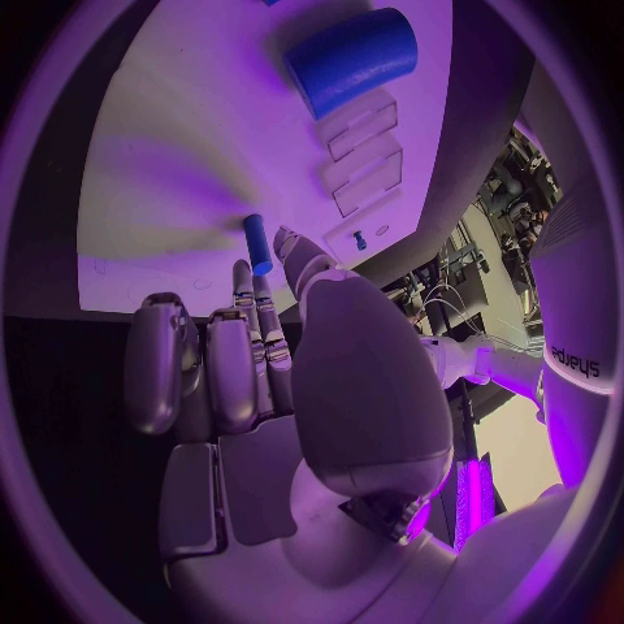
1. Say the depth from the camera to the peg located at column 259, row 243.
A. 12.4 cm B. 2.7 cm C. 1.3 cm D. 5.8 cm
A
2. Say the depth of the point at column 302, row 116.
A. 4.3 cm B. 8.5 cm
B
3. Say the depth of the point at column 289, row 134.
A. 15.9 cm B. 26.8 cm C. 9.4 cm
C
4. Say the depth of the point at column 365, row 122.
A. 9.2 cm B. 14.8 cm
A
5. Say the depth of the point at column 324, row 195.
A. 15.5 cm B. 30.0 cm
A
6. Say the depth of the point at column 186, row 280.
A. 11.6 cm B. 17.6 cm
B
